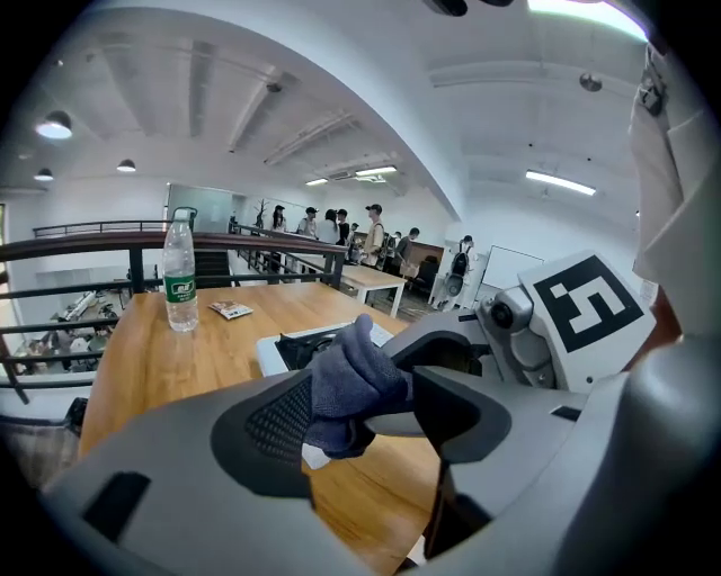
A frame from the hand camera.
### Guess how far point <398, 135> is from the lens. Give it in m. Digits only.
1.230

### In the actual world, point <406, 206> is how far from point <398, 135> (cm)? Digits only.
351.3

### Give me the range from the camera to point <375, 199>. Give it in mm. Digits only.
4974

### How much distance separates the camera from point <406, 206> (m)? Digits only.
4.493

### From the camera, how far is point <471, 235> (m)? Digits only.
3.494

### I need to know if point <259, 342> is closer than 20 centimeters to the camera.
no

